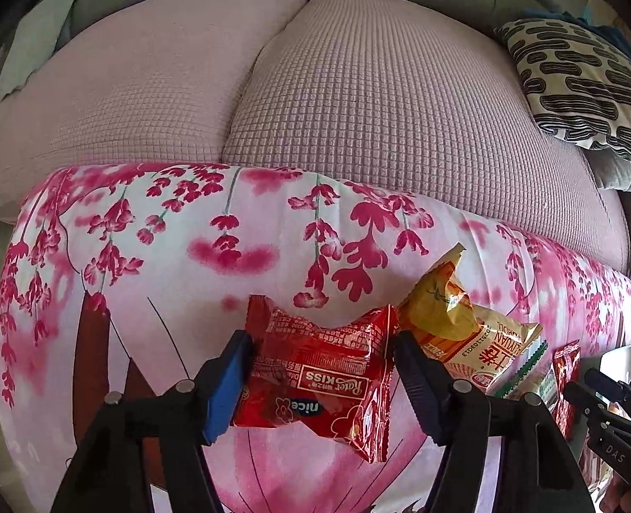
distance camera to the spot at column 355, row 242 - 6.0 inches
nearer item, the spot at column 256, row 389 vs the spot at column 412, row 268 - the spot at column 256, row 389
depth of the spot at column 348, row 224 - 6.1 inches
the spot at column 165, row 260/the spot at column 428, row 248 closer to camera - the spot at column 165, row 260
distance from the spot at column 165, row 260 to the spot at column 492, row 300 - 8.4 inches
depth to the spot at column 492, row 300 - 5.9 inches
